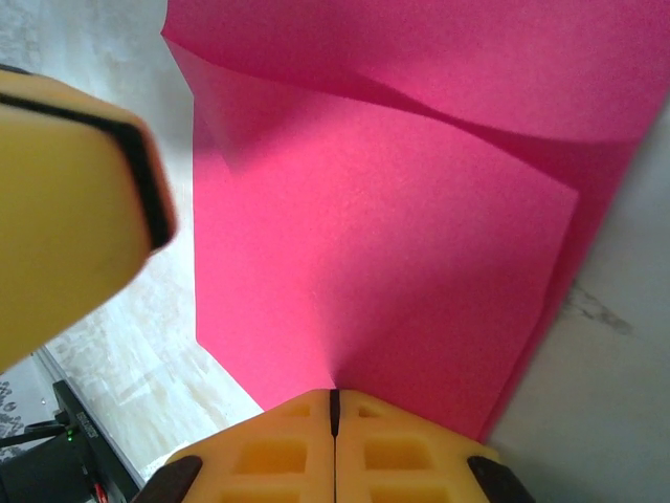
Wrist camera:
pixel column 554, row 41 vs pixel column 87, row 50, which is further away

pixel column 87, row 50

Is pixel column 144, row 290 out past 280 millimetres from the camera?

nope

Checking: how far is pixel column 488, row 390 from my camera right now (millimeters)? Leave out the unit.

65

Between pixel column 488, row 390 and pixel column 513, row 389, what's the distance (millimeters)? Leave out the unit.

4

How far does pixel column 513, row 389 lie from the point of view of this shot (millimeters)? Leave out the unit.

63

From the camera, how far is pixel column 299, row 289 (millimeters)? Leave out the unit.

92

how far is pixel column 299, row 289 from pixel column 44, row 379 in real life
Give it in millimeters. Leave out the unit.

602

